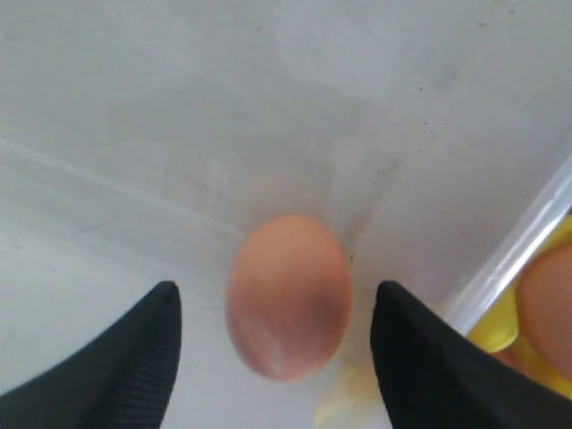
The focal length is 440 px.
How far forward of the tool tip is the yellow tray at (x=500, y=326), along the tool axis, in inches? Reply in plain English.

Ignoring sideways offset, the yellow tray at (x=500, y=326) is ahead of the fingertips along the tool axis by 0.2 inches.

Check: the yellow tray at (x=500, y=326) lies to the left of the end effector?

No.

